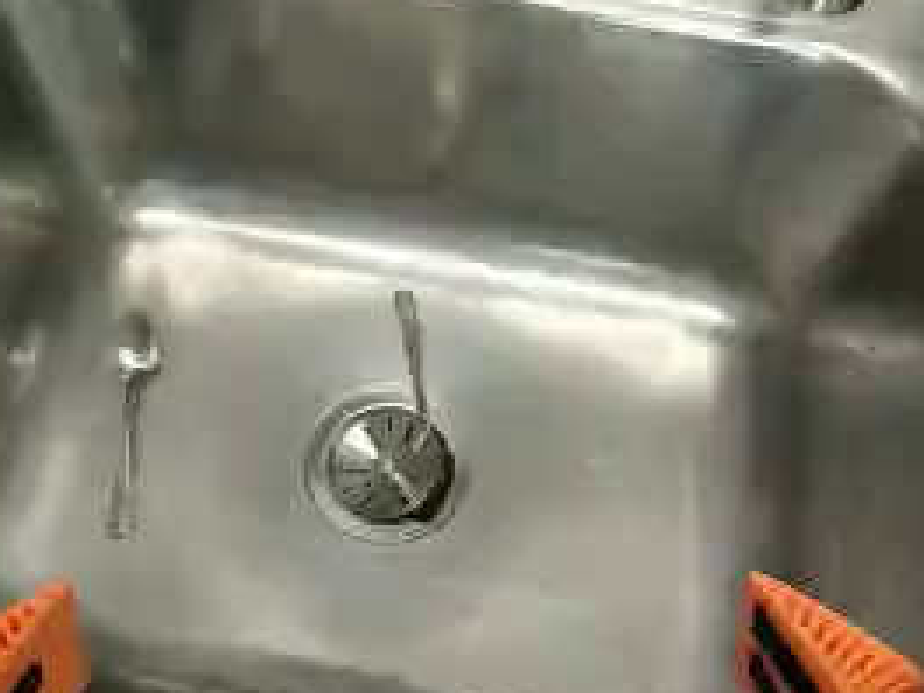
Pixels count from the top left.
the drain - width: 4.3 inches
